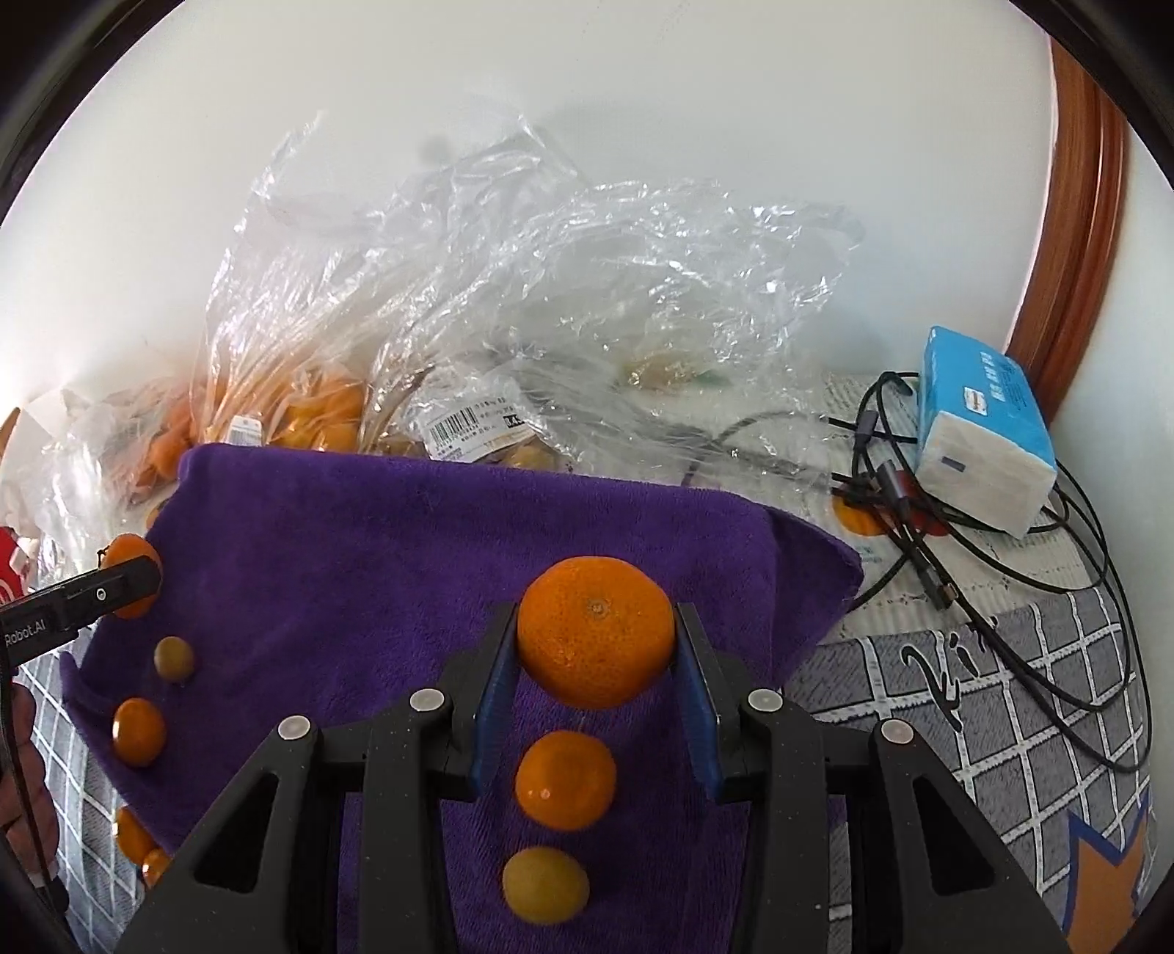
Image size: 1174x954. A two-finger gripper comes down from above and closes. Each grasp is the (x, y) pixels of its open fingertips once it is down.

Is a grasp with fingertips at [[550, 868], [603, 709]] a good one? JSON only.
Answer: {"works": true}

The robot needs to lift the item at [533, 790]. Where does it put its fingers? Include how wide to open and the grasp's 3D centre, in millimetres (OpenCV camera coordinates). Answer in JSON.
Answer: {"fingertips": [[500, 831], [633, 738]], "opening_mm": 55, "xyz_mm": [-9, 93, 125]}

